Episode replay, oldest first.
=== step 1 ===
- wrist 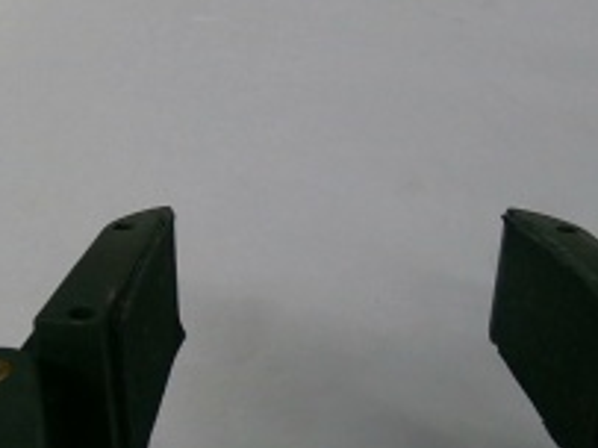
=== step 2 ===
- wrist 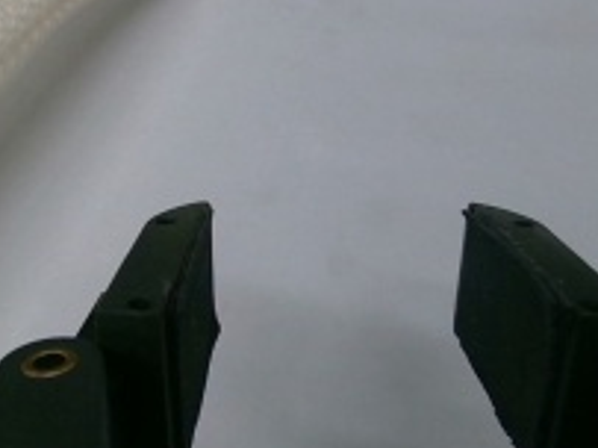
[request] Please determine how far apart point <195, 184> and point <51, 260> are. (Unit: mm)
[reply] Approx. 46 mm
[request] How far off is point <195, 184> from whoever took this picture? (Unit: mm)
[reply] Approx. 189 mm
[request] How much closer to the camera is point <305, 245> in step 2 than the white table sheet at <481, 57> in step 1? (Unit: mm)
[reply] 30 mm
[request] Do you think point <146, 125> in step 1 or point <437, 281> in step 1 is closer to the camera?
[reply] Point <437, 281> in step 1
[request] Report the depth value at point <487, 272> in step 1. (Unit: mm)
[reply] Approx. 149 mm
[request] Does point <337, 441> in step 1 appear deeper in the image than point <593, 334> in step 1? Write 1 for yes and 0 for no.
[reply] 1
